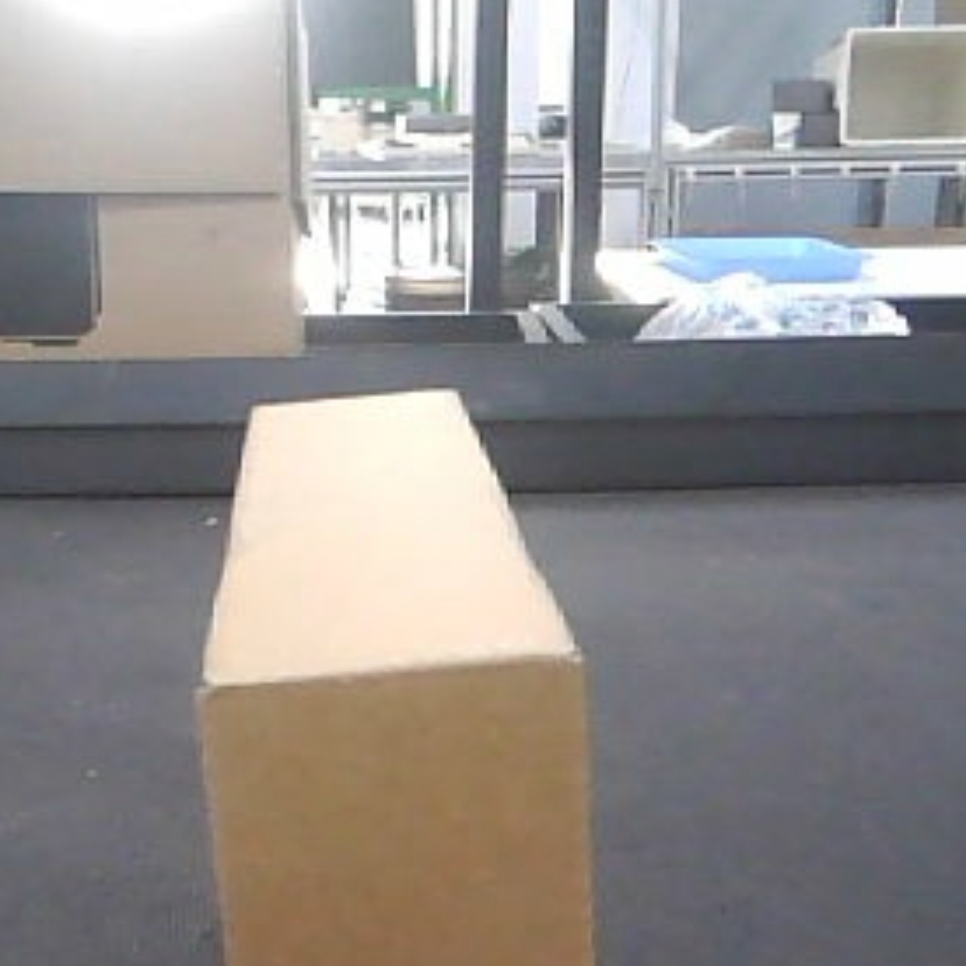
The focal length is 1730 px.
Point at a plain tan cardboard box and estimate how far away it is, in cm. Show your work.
Position in the image: (393, 670)
Edge pixels: (209, 787), (585, 754)
Apparent size = sqrt((585 - 209)**2 + (787 - 754)**2) = 377 px
True size ~ 5.3 cm
Distance from the camera = focal length * true size / apparent size = 1730 * 5.3 / 377 = 24.3 cm
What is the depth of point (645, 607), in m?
0.784
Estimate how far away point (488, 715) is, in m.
0.241
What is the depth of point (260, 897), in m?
0.248
